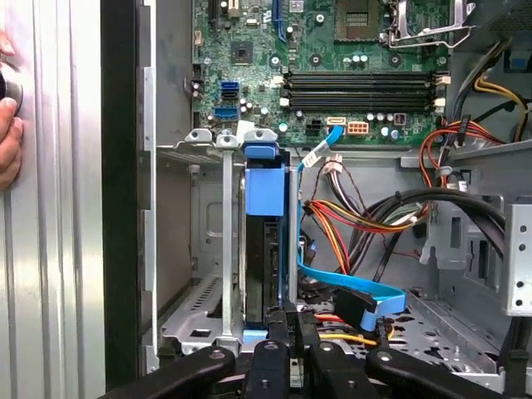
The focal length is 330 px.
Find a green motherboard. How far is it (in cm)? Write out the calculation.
Position in the image: (250, 45)
Endpoints: (194, 72), (438, 72)
Span in the image = 438 − 194 = 244 px
Real span ≈ 22.6 cm
Distance = focal length × real span / span in the image = 330 × 22.6 / 244 = 30.6 cm
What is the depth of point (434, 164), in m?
0.296
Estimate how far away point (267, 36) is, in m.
0.315
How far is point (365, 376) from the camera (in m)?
0.090
